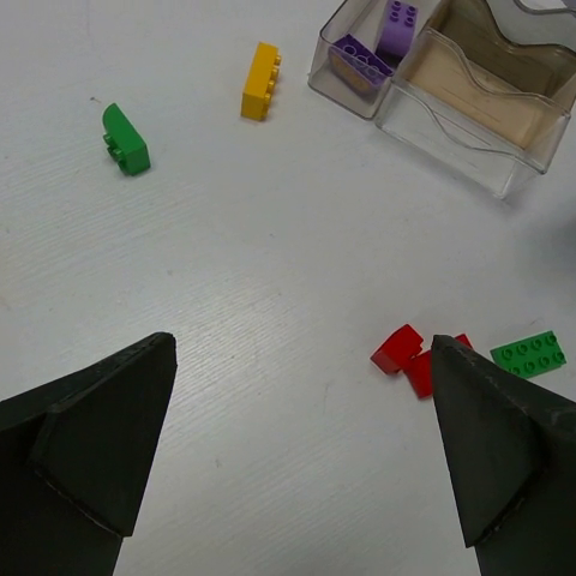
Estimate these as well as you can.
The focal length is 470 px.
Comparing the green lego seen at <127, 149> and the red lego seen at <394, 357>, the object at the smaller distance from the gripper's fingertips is the red lego.
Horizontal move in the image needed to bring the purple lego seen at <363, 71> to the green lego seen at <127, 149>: left.
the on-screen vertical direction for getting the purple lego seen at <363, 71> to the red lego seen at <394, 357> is down
